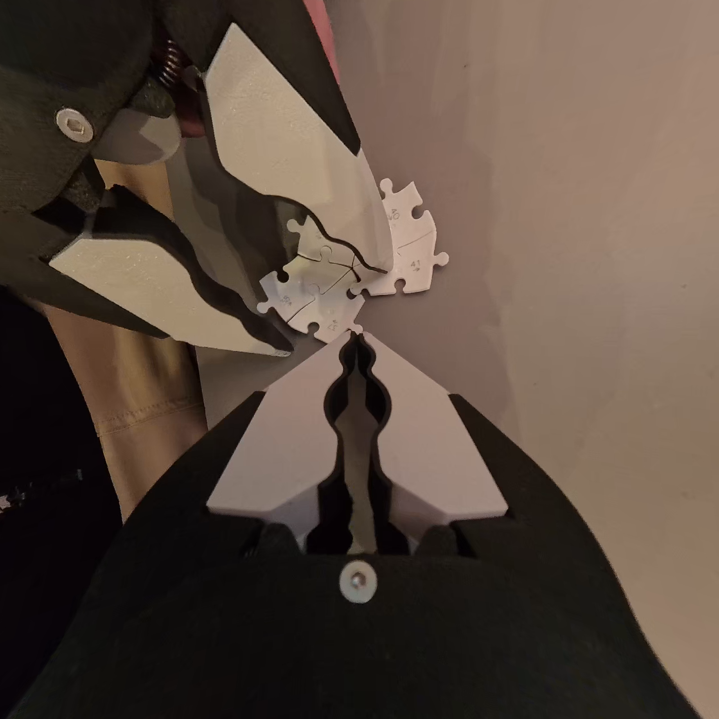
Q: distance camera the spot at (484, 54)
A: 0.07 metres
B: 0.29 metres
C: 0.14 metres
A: C
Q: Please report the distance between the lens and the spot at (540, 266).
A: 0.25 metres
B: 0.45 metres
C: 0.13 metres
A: C
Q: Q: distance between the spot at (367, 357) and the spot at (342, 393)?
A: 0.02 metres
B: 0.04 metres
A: A
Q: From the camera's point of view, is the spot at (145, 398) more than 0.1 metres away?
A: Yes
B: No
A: A
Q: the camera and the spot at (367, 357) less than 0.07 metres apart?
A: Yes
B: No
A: B
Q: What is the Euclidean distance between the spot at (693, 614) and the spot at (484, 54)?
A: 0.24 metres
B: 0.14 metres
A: A
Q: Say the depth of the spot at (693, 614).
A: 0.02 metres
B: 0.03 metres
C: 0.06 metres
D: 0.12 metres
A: D
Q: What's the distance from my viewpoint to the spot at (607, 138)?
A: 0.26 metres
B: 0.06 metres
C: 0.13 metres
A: C
